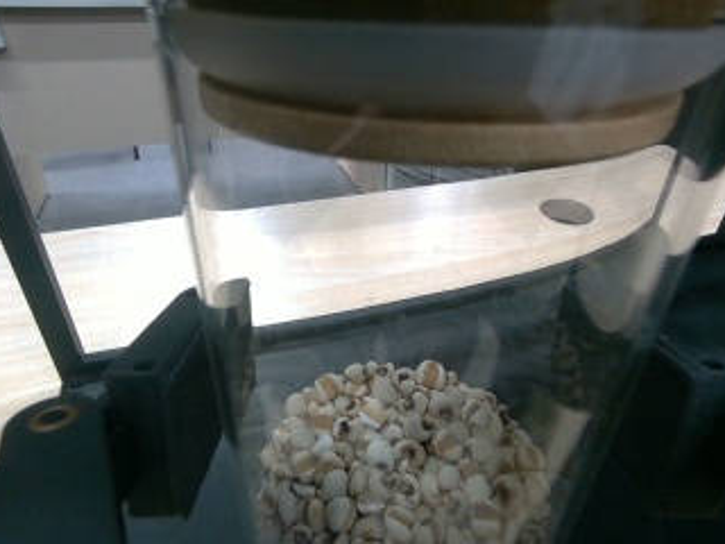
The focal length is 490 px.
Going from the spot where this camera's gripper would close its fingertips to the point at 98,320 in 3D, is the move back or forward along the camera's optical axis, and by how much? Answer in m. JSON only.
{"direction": "forward", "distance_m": 0.193}

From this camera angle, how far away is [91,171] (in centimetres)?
214.2

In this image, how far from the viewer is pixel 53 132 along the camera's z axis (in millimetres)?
1528

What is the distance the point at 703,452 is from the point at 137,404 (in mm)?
83

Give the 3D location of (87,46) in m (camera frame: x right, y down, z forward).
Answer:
(-0.821, -0.673, 1.454)

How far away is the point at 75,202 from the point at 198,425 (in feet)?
6.924

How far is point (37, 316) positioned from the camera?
10.29 inches

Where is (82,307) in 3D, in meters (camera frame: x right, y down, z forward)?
(-0.182, 0.023, 0.318)

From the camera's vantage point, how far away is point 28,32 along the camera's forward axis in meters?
1.389

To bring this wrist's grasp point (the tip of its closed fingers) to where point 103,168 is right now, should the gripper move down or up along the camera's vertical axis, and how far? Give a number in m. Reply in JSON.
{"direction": "up", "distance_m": 0.464}

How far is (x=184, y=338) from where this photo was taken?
77mm

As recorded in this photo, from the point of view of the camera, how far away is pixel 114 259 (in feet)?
1.214

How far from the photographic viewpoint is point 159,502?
74mm

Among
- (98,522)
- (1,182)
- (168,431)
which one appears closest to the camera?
(98,522)

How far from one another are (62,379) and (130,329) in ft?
0.162

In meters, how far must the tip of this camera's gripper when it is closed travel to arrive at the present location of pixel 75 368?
0.225

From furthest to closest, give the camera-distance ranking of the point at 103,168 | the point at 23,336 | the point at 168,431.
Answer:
the point at 103,168
the point at 23,336
the point at 168,431

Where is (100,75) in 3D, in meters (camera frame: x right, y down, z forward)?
(-0.806, -0.604, 1.503)

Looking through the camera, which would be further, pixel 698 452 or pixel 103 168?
pixel 103 168

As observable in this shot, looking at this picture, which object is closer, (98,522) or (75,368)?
(98,522)

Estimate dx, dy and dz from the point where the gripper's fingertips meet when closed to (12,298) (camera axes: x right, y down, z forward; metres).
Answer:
(-0.245, 0.010, 0.214)

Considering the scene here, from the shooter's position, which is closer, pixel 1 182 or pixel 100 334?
pixel 1 182

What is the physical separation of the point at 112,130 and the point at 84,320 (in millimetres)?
1513

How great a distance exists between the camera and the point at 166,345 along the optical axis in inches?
2.97

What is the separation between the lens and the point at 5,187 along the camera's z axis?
23.4 cm

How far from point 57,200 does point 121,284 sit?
6.095ft

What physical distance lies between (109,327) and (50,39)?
1518 mm
